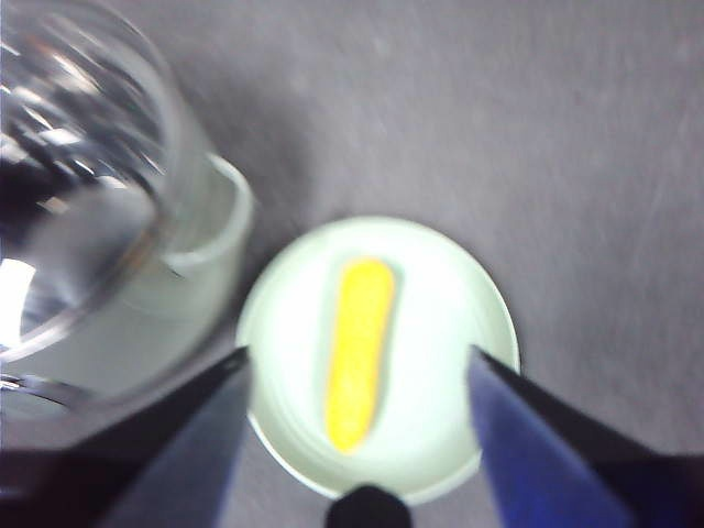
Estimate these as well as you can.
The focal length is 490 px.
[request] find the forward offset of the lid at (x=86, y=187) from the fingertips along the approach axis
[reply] That'd be 279 mm.
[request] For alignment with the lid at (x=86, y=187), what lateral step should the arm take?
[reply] Looks like 219 mm left.
